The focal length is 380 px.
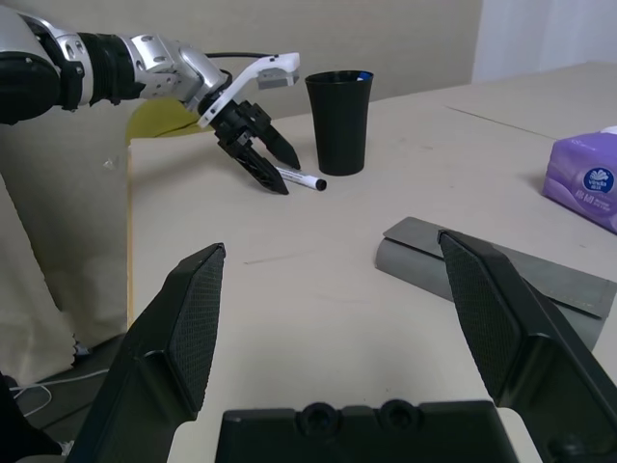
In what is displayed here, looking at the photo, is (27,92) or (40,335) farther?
(40,335)

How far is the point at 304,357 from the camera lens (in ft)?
0.83

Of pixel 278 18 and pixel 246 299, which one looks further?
pixel 278 18

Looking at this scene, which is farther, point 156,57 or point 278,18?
point 278,18

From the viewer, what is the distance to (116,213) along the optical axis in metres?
1.21

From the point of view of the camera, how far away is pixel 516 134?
0.59 m

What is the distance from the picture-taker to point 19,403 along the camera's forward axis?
3.678ft

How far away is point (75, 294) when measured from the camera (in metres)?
1.26

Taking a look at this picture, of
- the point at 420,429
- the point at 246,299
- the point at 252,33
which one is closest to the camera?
the point at 420,429

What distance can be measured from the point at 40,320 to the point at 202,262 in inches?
52.84

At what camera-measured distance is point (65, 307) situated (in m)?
1.26

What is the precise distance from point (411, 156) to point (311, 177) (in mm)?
164

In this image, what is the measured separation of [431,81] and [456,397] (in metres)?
1.42

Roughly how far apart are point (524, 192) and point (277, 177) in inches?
11.25

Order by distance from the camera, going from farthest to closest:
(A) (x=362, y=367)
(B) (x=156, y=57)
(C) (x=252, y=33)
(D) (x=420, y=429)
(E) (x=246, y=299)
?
(C) (x=252, y=33), (B) (x=156, y=57), (E) (x=246, y=299), (A) (x=362, y=367), (D) (x=420, y=429)

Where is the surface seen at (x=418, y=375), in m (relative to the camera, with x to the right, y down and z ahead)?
(0.070, 0.090, 0.234)

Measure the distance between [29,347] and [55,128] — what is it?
0.69 metres

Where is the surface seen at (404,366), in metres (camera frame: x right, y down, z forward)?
(0.063, 0.087, 0.242)

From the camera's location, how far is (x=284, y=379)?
0.24m

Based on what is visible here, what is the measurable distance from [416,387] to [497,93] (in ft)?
2.59

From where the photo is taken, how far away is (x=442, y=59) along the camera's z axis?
4.584ft

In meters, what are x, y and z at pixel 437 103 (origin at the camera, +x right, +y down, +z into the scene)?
(0.270, -0.260, 0.775)

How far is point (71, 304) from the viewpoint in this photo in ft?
4.15
